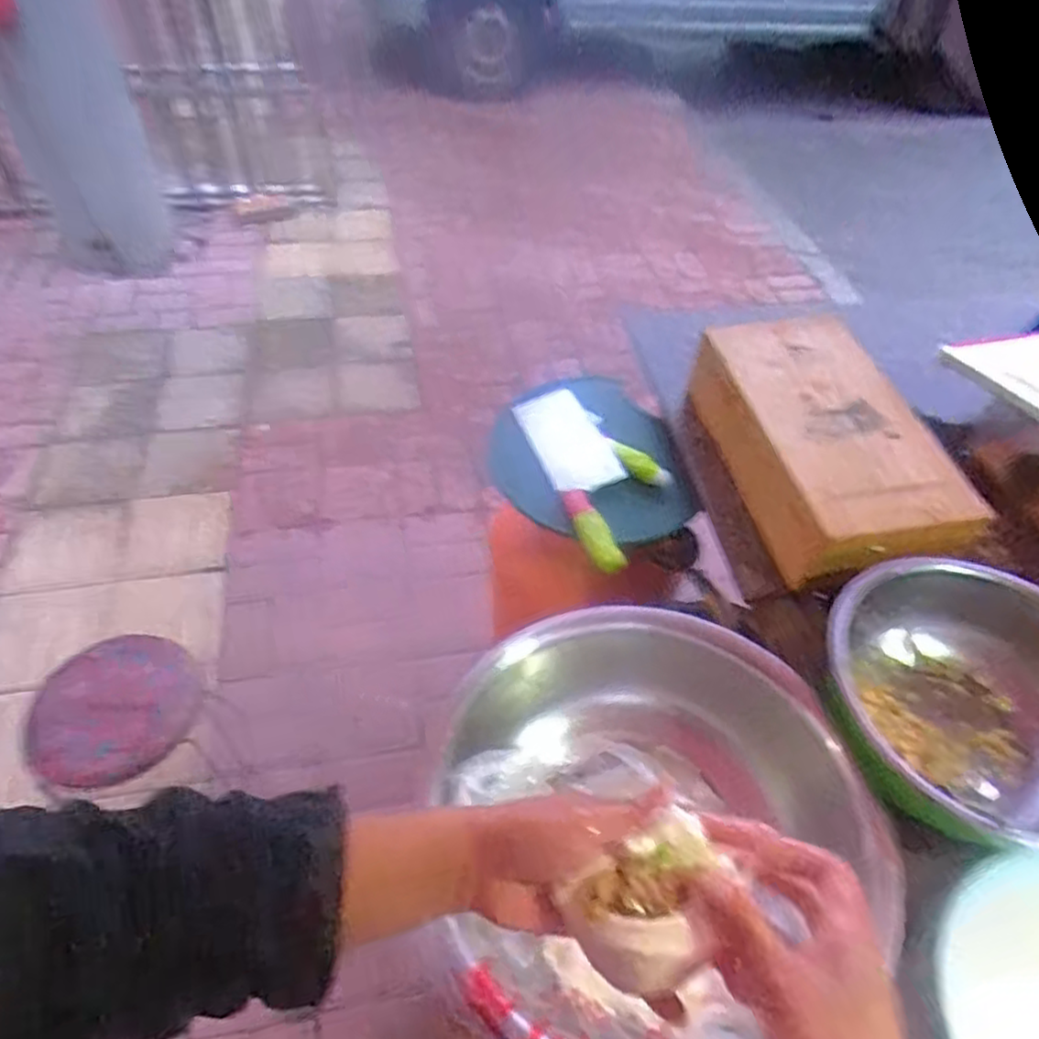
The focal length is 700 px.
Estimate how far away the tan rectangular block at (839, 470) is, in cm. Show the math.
Endpoints: (703, 332), (986, 532)
Actual size ≈ 42.2 cm
Size in pixels = sqrt((986 - 703)^2 + (532 - 332)^2) = 347 px
Depth = focal length * actual size / size in pixels = 700 * 42.2 / 347 = 85.1 cm
